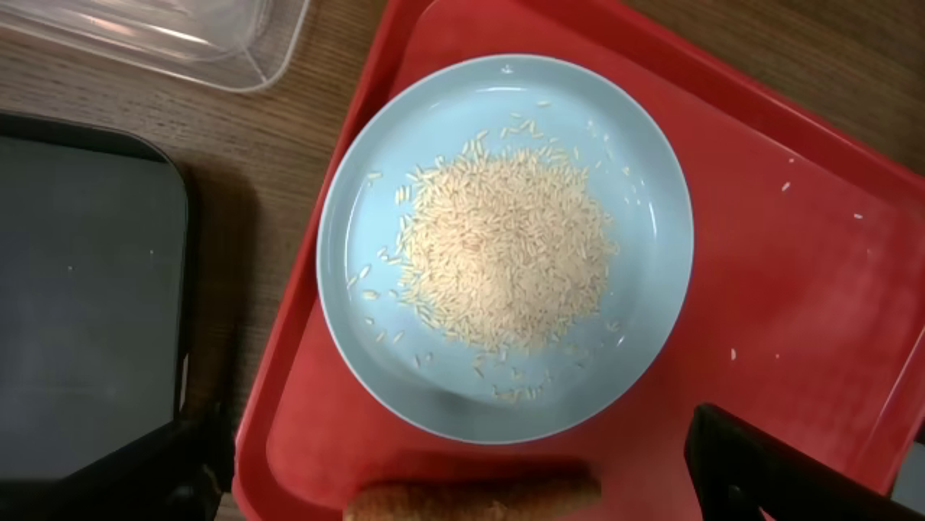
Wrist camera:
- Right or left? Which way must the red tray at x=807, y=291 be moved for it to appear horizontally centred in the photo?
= left
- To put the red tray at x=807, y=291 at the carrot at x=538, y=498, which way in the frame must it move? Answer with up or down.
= down
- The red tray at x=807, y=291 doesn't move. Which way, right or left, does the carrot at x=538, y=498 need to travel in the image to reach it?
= right
